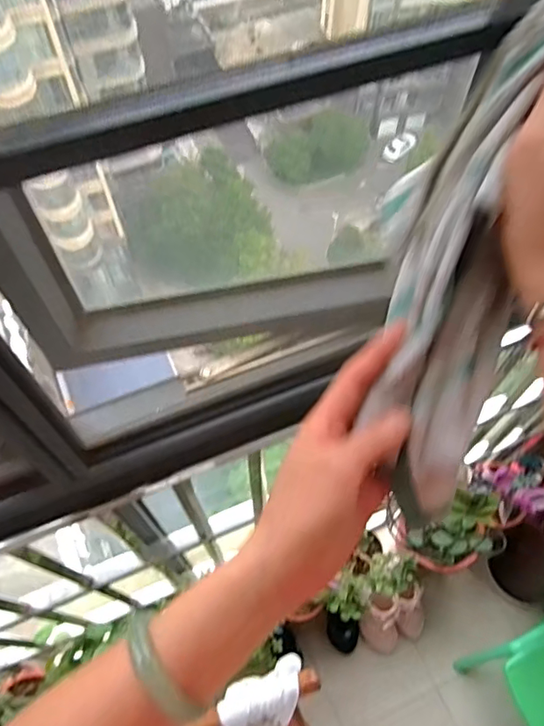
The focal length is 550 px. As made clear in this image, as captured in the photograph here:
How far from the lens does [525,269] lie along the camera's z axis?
1.008ft

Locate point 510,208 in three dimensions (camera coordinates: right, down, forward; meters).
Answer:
(0.130, -0.082, 0.312)

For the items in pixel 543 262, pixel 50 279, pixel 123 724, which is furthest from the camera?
pixel 50 279

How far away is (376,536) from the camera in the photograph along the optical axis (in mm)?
1495

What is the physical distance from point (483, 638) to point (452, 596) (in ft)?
0.486

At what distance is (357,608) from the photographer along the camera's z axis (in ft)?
4.315

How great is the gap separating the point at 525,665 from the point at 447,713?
0.324m

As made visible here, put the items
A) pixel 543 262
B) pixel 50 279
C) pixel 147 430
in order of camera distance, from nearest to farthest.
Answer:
pixel 543 262 < pixel 50 279 < pixel 147 430

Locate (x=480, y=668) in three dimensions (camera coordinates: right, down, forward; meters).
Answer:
(0.593, 0.866, 1.437)

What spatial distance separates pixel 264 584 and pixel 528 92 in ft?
1.000

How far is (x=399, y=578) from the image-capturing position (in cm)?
131.4

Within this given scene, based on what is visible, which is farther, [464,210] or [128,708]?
[464,210]

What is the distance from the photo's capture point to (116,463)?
60.0 centimetres

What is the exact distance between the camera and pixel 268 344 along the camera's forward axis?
653mm

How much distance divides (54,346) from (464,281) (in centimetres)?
40.9

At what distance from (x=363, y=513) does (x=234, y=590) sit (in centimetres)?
9.1

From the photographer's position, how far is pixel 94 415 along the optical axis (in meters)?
0.579

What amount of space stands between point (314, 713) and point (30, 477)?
1.305 m

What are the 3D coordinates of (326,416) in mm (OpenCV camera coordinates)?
(32, 32, 318)

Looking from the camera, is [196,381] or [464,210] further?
[196,381]

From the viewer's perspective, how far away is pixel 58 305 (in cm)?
55.9

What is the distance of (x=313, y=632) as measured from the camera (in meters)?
1.537

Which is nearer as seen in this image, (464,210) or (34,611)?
(464,210)
